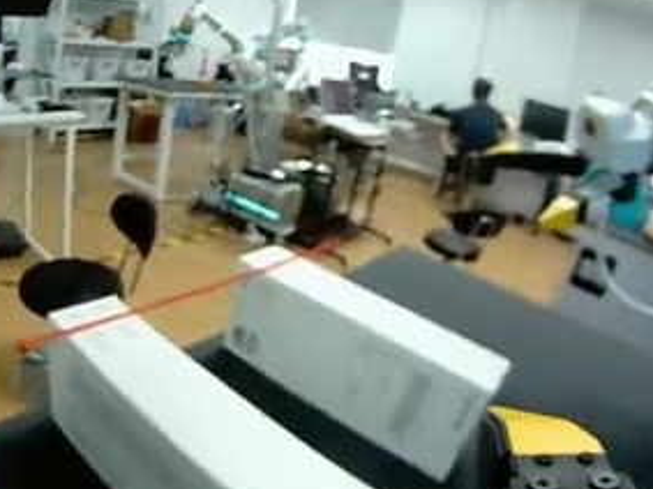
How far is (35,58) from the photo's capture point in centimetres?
395.2

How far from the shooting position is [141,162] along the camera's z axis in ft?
12.39

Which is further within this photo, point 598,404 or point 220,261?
point 220,261

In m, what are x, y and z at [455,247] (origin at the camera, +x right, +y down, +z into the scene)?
(0.627, 0.023, 2.307)

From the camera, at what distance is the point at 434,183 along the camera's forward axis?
5.37m

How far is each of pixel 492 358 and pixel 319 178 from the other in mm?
2495

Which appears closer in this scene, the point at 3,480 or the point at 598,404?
the point at 3,480

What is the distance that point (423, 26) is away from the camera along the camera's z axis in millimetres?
5375

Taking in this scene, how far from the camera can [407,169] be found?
549.9 cm

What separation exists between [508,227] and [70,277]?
397.7cm

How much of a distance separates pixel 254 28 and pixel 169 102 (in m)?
3.74

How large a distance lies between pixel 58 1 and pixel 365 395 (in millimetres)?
4703

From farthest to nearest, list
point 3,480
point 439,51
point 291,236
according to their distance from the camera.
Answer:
point 439,51, point 291,236, point 3,480

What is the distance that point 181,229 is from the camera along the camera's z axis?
278.3 centimetres

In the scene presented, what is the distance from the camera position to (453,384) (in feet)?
1.27

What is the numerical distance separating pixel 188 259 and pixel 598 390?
84.92 inches

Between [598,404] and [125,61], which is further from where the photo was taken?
[125,61]

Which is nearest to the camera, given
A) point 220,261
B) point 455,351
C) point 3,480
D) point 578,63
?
point 3,480

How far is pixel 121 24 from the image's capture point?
4062mm

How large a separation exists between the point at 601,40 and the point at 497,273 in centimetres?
298.9

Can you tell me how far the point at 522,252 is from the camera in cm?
382.3

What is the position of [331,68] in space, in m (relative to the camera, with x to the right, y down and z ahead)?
(0.131, -2.322, 6.238)

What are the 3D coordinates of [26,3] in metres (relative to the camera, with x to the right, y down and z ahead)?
(-1.238, -1.048, 1.621)
